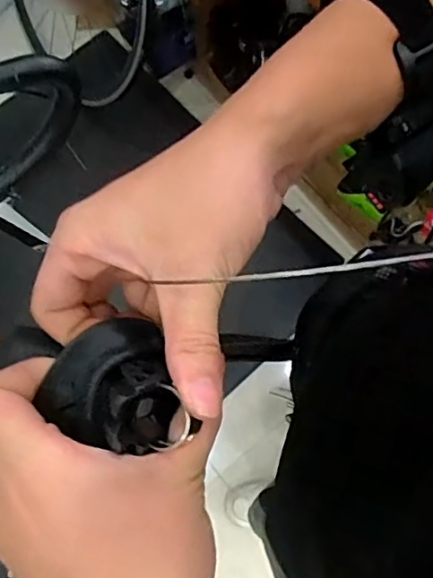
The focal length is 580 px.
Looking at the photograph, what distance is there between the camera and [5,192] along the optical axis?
1.828 feet

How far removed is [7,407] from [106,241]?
0.07 meters

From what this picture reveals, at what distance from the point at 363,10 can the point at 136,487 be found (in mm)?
218

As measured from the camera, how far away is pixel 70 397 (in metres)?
0.25

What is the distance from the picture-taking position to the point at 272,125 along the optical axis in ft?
0.77

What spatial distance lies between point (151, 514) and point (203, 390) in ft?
0.16

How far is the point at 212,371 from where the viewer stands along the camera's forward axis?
230 millimetres

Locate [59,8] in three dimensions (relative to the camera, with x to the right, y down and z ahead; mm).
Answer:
(-445, -803, 1682)

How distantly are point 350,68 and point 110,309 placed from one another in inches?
6.11

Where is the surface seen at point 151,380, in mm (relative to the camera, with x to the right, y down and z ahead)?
(-25, 36, 227)

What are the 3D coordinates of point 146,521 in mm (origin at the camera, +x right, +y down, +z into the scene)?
(-25, 84, 211)

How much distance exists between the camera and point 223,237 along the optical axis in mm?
234

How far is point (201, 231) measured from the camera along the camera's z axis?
232mm

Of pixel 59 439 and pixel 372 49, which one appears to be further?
pixel 372 49

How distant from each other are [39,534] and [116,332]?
8.7 cm

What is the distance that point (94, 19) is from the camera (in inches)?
66.00

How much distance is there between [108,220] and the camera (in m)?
0.24

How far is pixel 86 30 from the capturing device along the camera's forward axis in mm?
1621

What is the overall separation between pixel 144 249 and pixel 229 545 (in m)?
1.19
